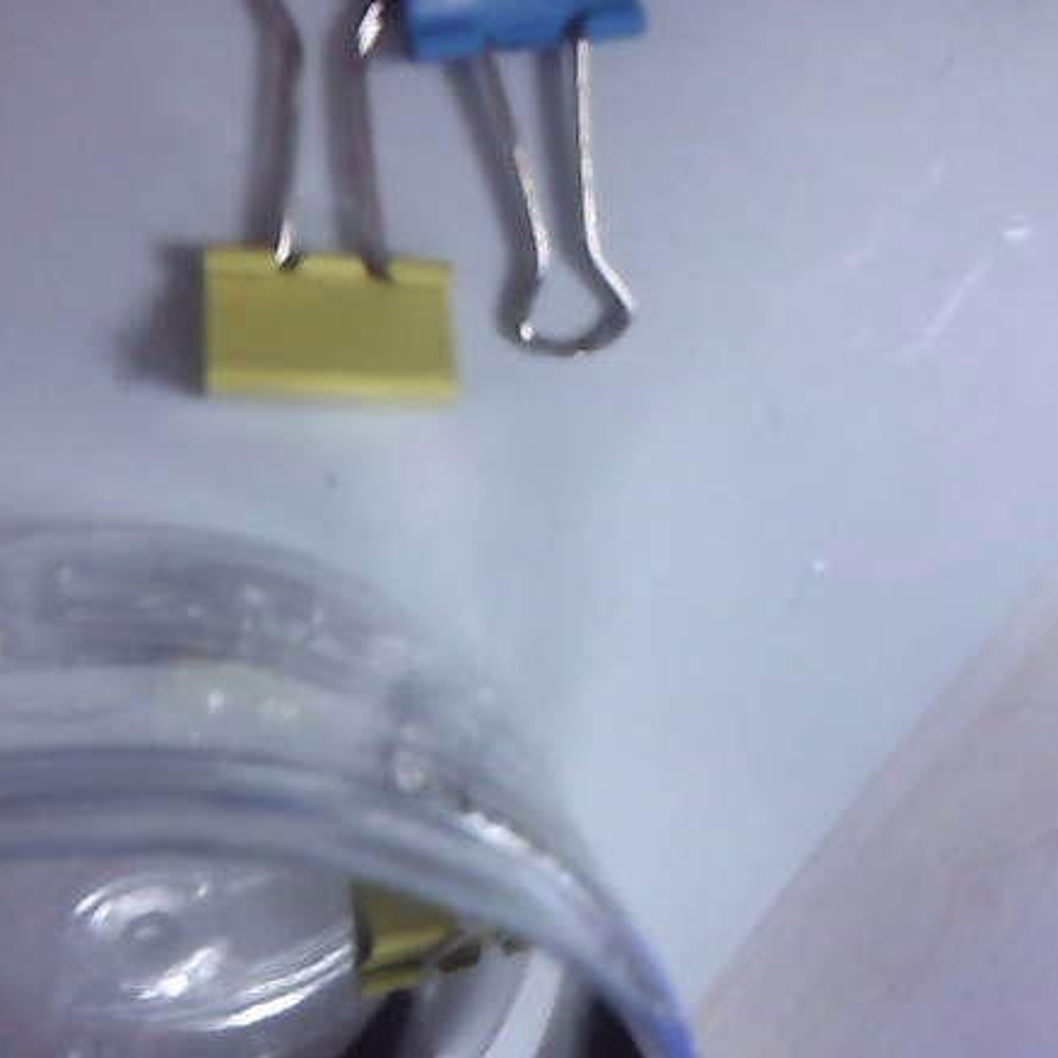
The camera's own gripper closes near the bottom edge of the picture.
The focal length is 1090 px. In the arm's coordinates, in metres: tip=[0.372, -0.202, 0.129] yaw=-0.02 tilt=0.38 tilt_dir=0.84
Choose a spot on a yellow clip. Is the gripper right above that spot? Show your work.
Yellow clip: pixel (406, 931)
Where the gripper would land: (450, 807)
Gap right in the picture: about -0.006 m
Gap up in the picture: about -0.014 m
Picture right, in the arm's axes = (cos(yaw), sin(yaw)) = (cos(-0.02), sin(-0.02)) = (1.000, -0.020)
Picture up, in the arm's axes = (-sin(yaw), cos(yaw)) = (0.020, 1.000)
Move = gap right * picture right + gap up * picture up = -0.006 * (1.000, -0.020) + (-0.014) * (0.020, 1.000) = (-0.006, -0.014) m
New position = tip + move = (0.372, -0.202) + (-0.006, -0.014) = (0.366, -0.216) m
Length of the move = sqrt((-0.006)^2 + (-0.014)^2) = 0.015 m
Lined up (within 0.02 m)? 0.015 < 0.02, so yes
